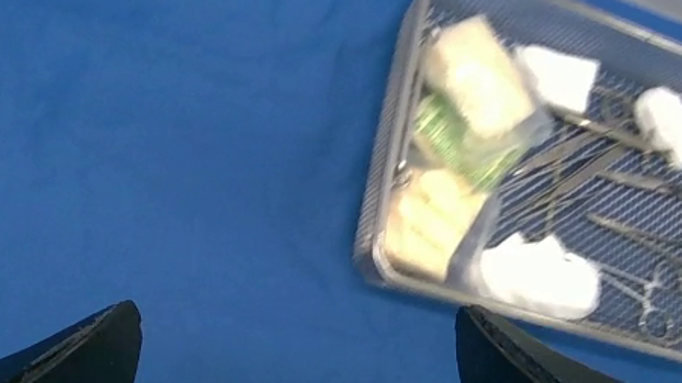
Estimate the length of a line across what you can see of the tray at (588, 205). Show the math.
True span ≈ 25.5 cm
Edge pixels: (557, 329), (635, 27)
Span in pixels = √((635 - 557)² + (329 - 27)²) = 312 px
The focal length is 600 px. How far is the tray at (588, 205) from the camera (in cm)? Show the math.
Distance = focal length × true span / span in pixels = 600 × 25.5 / 312 = 49.0 cm
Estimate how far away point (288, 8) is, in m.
0.470
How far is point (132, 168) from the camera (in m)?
0.426
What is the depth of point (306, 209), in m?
0.453
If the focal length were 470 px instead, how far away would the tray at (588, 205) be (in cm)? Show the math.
Distance = focal length × true span / span in pixels = 470 × 25.5 / 312 = 38.4 cm
